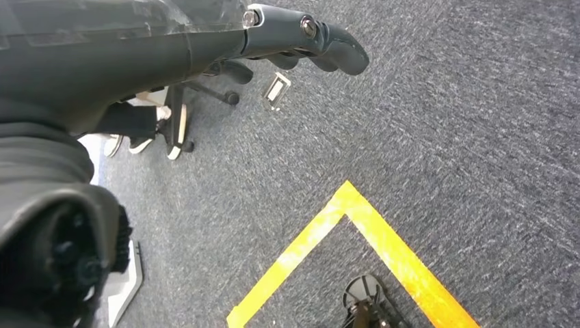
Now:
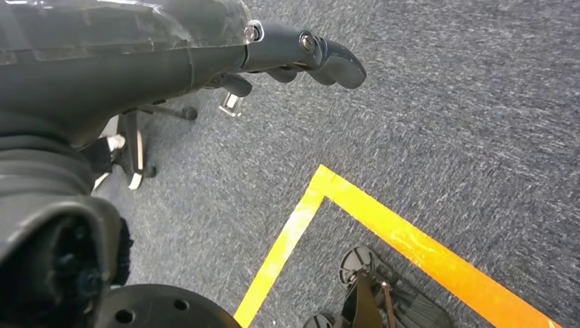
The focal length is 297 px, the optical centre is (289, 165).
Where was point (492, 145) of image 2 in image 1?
[536, 208]
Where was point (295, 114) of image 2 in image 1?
[332, 122]
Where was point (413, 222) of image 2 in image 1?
[429, 266]
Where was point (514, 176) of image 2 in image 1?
[554, 249]
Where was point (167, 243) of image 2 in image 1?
[193, 218]
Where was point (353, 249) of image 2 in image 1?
[361, 276]
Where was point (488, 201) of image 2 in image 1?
[517, 268]
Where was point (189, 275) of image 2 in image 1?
[206, 254]
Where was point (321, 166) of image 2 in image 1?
[346, 182]
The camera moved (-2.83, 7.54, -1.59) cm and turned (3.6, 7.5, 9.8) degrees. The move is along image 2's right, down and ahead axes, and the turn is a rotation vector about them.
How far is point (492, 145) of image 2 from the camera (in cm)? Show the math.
In image 1: (536, 208)
Lens distortion: small
Corrected for the turn = (536, 208) rotated by (-3.6, -7.5, -9.8) degrees = (483, 186)
Disparity in y = 186 − 145 = 41 px
Pixels from centre = 186 − 165 = 21 px
Depth = (focal length × move down − pixels from centre × move ahead) / disparity = (297 × 7.54 − 21 × (-1.59)) / 41 = (2239.38 − (-33.39)) / 41 = 2272.77 / 41 = 55.4 cm
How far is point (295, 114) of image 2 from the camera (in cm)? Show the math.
In image 1: (332, 122)
Lens distortion: small
Corrected for the turn = (332, 122) rotated by (-3.6, -7.5, -9.8) degrees = (287, 138)
Disparity in y = 138 − 114 = 24 px
Pixels from centre = 138 − 165 = -27 px
Depth = (focal length × move down − pixels from centre × move ahead) / disparity = (297 × 7.54 − (-27) × (-1.59)) / 24 = (2239.38 − 42.93) / 24 = 2196.45 / 24 = 91.5 cm
